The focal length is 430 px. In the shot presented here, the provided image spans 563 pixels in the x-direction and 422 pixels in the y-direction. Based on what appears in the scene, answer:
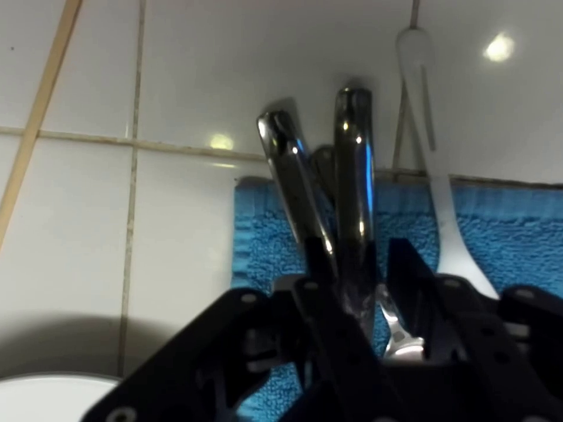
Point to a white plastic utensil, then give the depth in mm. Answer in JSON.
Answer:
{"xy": [434, 158], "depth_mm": 181}

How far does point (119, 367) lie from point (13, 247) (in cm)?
7.0

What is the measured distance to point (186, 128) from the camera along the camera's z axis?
0.592 ft

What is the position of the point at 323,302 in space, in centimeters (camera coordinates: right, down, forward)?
(1.1, 2.5, 11.8)

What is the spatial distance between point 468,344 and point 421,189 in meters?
0.099

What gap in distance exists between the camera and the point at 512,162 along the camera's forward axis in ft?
0.593

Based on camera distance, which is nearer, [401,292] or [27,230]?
[401,292]

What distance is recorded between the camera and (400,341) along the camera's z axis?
7.19 inches

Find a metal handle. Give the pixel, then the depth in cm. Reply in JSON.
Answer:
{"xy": [353, 152], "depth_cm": 17.2}

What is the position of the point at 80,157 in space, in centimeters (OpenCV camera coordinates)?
(-8.5, -2.3, 18.3)

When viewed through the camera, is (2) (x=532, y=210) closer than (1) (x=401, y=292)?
No

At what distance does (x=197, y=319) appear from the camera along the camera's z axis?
0.363 ft

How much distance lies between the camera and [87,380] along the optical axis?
6.63 inches

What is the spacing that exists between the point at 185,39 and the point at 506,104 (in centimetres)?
13.5

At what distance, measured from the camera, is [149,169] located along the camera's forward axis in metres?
0.183

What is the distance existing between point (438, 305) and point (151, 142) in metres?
0.129

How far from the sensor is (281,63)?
0.177m

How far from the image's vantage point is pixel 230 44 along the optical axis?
6.96 inches

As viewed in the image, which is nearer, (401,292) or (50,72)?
(401,292)
